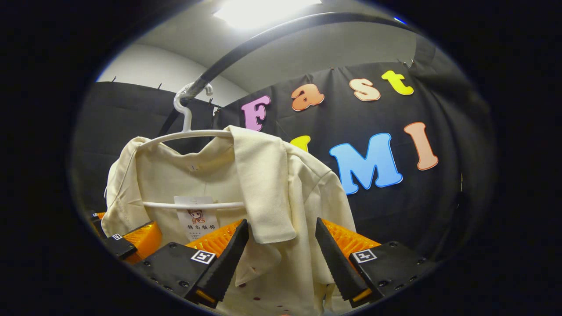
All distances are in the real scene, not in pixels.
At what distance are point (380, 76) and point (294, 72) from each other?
5.455 ft

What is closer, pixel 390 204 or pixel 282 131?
pixel 390 204

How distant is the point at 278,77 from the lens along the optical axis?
1.981 m

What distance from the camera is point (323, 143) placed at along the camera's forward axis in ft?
2.389

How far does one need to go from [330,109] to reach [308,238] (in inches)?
31.04

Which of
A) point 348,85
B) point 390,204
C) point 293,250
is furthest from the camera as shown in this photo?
point 348,85

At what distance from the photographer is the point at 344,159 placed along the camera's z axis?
66.7 cm

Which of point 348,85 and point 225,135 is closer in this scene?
point 225,135

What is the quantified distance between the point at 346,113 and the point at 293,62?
1.697 metres

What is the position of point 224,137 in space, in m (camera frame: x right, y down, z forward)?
(-0.065, -0.031, 0.148)

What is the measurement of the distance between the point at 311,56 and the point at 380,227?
235.5cm

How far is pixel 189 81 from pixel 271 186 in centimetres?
227.9

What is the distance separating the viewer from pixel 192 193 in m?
0.147

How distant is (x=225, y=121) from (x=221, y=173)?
112.4cm

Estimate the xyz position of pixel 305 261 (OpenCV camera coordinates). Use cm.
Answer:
(2.5, 12.4, 11.5)

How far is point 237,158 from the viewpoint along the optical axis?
4.94 inches

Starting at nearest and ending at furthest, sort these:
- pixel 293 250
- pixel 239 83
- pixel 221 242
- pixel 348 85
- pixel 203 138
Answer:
pixel 221 242
pixel 293 250
pixel 348 85
pixel 203 138
pixel 239 83

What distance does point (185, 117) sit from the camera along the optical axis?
0.138 meters

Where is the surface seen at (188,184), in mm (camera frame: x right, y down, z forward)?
(-121, 33, 150)

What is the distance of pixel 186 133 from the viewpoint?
139mm

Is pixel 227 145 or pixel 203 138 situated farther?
pixel 203 138

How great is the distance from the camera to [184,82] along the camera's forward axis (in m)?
1.334

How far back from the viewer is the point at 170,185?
138 millimetres
